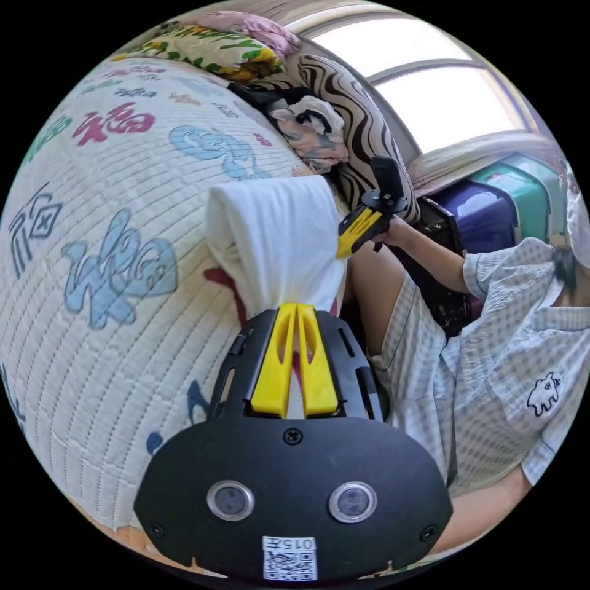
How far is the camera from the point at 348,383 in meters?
0.068

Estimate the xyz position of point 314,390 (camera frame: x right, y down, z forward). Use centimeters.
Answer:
(0.6, 3.8, 6.7)

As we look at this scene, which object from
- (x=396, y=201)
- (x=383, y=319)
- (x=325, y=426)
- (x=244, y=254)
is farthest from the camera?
(x=383, y=319)

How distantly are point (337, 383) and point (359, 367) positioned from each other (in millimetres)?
14

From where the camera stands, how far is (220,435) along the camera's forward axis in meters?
0.043

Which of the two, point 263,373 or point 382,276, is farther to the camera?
point 382,276

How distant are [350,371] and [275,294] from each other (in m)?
0.076

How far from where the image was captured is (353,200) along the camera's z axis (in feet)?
1.808

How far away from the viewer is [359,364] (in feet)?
0.250

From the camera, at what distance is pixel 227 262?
125mm

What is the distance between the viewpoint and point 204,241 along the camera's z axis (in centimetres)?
12.9

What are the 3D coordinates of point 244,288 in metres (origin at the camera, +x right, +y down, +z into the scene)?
(-0.041, -0.009, 0.125)

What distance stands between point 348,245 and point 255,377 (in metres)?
0.196

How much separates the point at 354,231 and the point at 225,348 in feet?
0.710

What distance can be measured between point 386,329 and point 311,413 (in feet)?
1.052

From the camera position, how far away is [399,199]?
0.237 m

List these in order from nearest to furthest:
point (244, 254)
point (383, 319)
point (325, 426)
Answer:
point (325, 426), point (244, 254), point (383, 319)

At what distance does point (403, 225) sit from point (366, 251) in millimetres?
103

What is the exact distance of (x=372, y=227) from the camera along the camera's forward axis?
0.224 m

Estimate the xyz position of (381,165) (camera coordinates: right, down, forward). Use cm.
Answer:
(12.7, -21.0, 20.0)

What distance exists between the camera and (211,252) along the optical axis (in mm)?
132

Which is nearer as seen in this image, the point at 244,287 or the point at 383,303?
the point at 244,287

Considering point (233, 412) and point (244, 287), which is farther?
point (244, 287)
